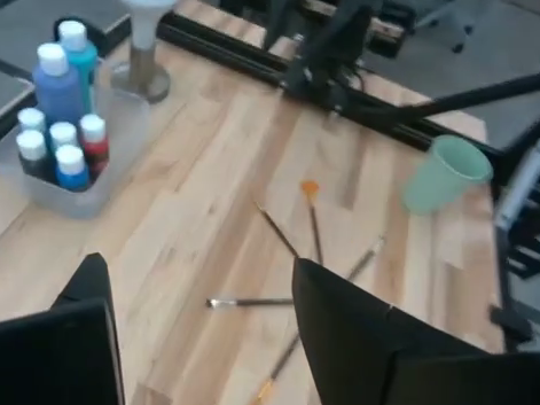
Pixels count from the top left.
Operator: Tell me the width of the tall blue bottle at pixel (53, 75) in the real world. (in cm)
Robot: 4.7 cm.
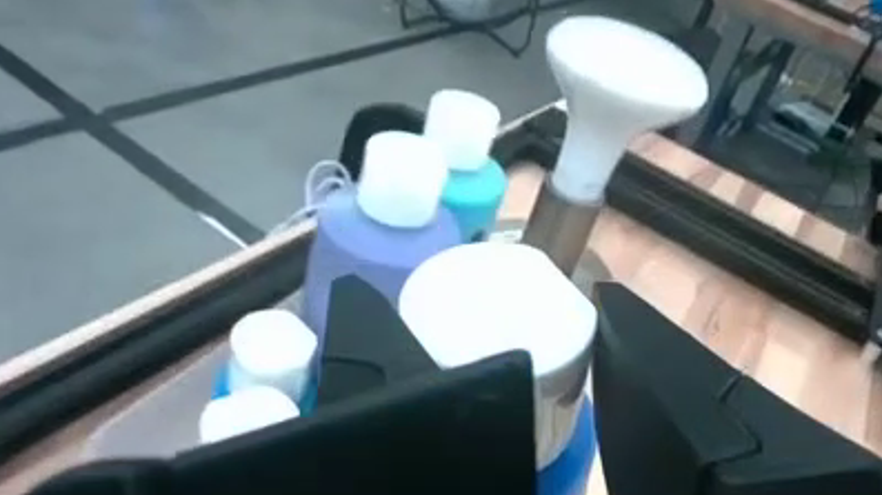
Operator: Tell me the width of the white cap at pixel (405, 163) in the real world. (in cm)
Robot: 2.6 cm.
